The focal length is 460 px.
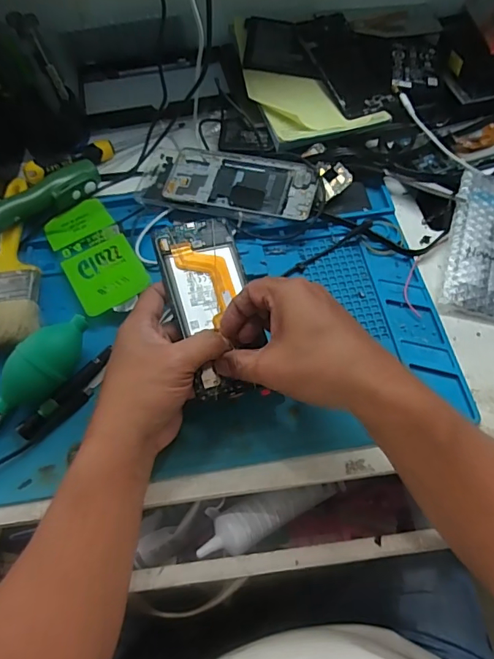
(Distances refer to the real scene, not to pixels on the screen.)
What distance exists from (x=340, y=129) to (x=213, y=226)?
219mm

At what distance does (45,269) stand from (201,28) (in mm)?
388

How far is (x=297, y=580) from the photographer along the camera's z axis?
20.31 inches

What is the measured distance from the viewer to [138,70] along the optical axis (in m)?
0.624

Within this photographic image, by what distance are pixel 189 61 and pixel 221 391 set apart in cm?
49.7

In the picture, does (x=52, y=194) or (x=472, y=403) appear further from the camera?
(x=52, y=194)

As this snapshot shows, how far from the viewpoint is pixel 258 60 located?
0.569 metres

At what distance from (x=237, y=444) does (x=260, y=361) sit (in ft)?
0.364

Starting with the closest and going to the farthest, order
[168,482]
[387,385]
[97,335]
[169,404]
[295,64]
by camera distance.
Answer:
[387,385]
[169,404]
[168,482]
[97,335]
[295,64]

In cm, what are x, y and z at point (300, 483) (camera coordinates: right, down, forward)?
(4.5, 12.8, 38.5)

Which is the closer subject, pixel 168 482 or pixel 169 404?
pixel 169 404

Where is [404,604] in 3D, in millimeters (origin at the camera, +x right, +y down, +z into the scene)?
(167, 290, 486)

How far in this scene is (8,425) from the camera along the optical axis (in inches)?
15.74

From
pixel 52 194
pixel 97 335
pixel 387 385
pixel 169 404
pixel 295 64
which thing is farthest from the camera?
pixel 295 64

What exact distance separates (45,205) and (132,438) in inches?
11.96

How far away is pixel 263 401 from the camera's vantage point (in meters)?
0.409

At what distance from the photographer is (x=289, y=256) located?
19.31 inches

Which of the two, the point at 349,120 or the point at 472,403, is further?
the point at 349,120

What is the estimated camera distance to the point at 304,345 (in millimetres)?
307

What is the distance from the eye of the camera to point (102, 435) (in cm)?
31.9

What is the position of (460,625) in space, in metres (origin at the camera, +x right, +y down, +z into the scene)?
(0.220, 0.304, 0.474)

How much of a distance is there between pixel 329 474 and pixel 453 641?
250 millimetres

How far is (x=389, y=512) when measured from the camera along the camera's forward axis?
1.515 ft
